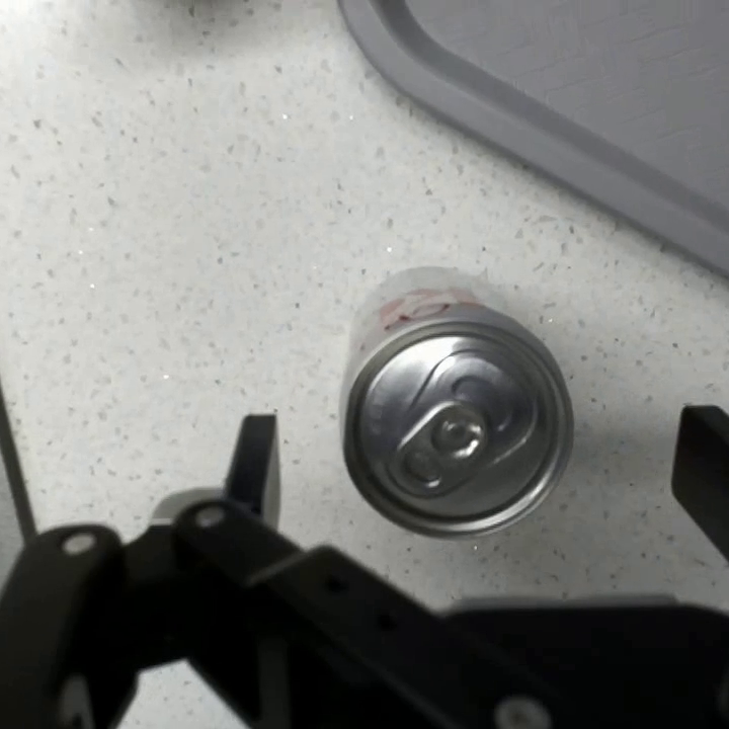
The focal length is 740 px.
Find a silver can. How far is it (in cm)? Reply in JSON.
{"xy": [456, 401], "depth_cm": 17.5}
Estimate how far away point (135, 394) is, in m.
0.284
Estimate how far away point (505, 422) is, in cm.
17.9
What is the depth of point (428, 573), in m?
0.292
